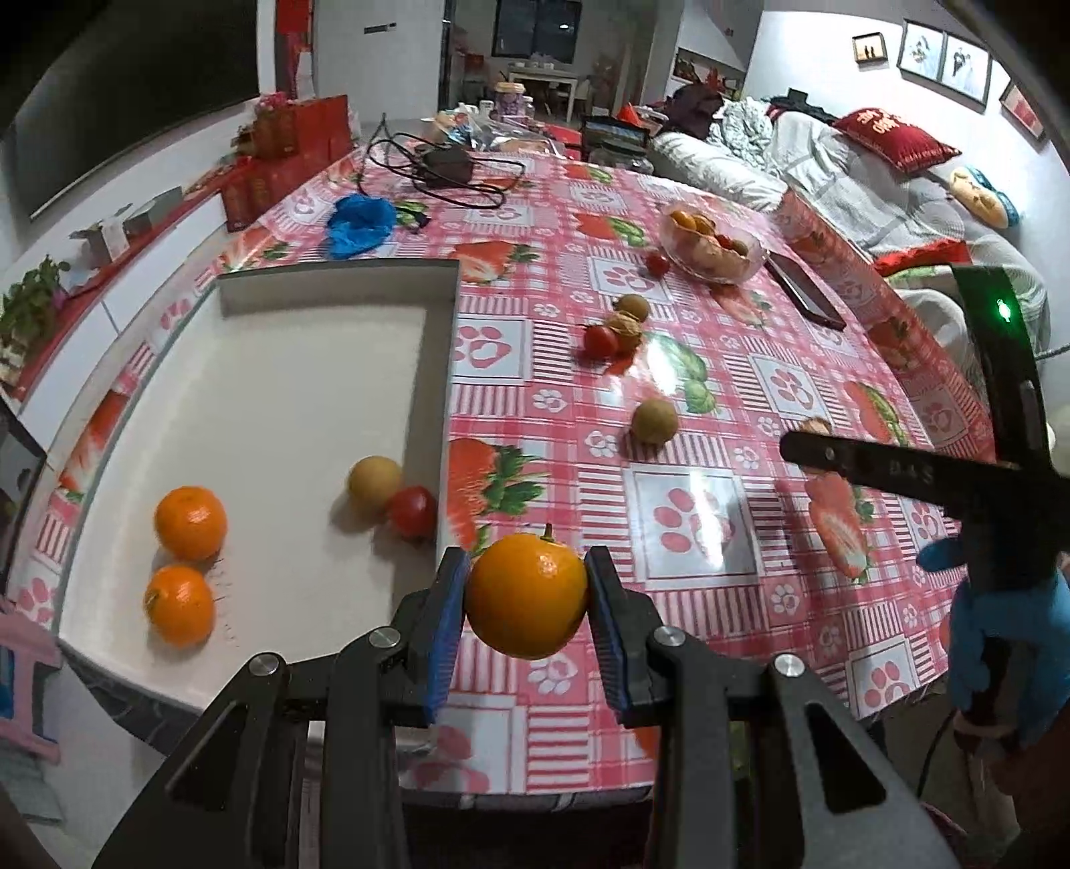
How much jaw opening does the brown fruit at [655, 420] require? Measure in metres. 0.027
Please identify which of the dark phone at [800, 288] and the cherry tomato at [414, 508] is nearest the camera. cherry tomato
Let me know the depth of the brown fruit at [655, 420]. Measure in metres. 0.216
